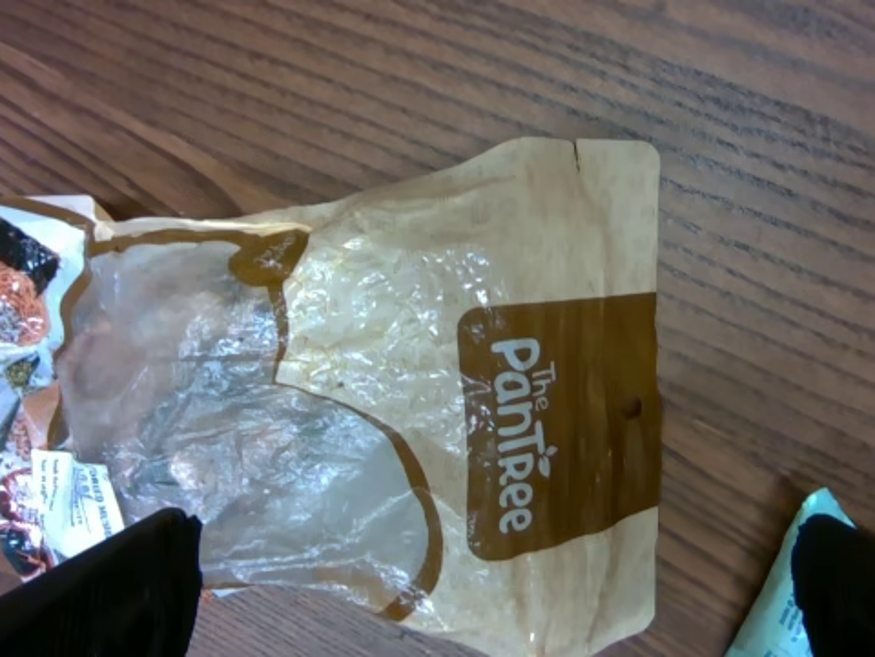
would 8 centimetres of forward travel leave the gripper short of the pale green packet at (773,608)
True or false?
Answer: false
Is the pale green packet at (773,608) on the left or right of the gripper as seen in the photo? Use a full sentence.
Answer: To center on the pale green packet at (773,608), the arm must translate right.
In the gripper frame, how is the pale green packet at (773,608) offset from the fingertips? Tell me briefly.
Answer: It's 7.6 centimetres right, 7.3 centimetres down and 4.9 centimetres forward.
